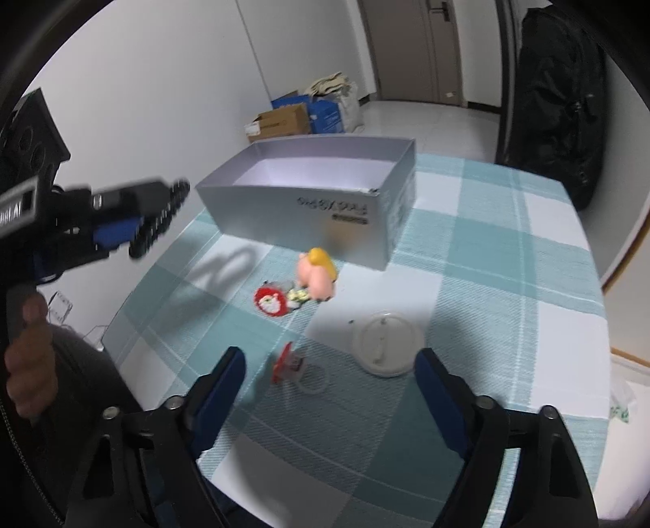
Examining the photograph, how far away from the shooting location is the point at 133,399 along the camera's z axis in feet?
0.457

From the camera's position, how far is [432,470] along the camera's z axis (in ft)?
0.289

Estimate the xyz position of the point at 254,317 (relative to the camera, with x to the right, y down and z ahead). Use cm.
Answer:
(-5.4, 2.5, 16.9)

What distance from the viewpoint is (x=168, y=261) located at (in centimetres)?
23.8

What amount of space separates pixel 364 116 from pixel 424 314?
2.003 meters

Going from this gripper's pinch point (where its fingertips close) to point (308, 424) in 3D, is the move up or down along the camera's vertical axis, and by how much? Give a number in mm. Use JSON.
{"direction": "down", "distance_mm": 39}

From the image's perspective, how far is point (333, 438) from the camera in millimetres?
110

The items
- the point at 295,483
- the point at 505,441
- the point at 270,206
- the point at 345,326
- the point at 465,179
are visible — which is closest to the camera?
the point at 505,441

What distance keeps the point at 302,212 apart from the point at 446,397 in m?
0.137

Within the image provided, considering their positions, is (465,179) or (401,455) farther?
(465,179)

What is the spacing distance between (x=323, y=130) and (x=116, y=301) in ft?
4.050

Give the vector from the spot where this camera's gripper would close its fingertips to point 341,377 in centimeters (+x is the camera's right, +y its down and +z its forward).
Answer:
(0.5, 1.6, 0.2)

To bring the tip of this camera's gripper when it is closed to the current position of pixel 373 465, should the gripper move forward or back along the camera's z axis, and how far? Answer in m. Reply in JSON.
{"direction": "back", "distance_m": 0.032}

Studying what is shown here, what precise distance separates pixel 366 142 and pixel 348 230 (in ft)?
0.325

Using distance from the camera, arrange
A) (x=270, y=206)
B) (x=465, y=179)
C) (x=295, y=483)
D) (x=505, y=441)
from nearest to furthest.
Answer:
(x=505, y=441) < (x=295, y=483) < (x=270, y=206) < (x=465, y=179)

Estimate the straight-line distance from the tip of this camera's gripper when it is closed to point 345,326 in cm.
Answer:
2.5

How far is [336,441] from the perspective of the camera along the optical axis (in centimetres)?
10.9

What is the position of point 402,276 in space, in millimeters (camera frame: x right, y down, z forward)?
(48, -4, 166)

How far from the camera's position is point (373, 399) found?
11.9 centimetres

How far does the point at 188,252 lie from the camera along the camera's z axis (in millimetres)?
239

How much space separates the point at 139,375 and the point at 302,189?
7.75 inches

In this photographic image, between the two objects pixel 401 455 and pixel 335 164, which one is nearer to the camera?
pixel 401 455

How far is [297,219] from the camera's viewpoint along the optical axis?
6.69 inches

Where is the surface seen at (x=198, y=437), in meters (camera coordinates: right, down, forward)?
(-0.043, 0.050, 0.061)

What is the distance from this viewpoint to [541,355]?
0.105 metres

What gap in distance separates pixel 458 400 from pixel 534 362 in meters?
0.083

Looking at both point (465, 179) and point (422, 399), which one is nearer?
point (422, 399)
